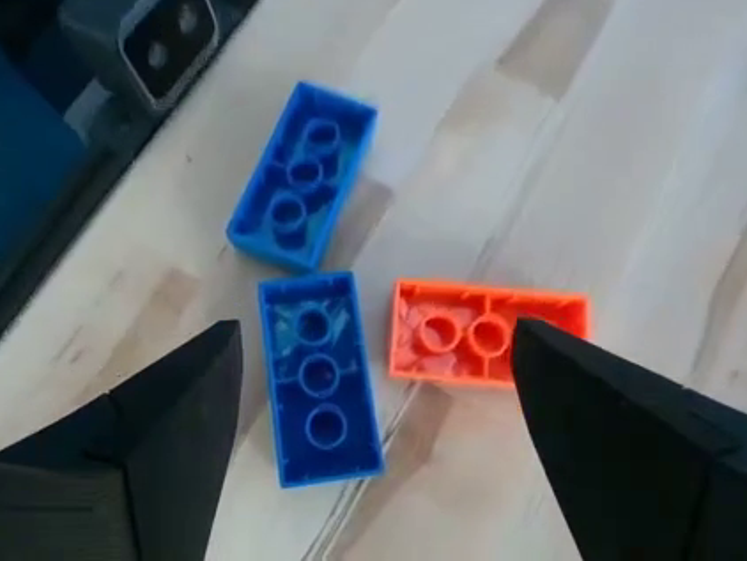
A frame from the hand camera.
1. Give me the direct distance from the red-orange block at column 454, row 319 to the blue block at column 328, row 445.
57 mm
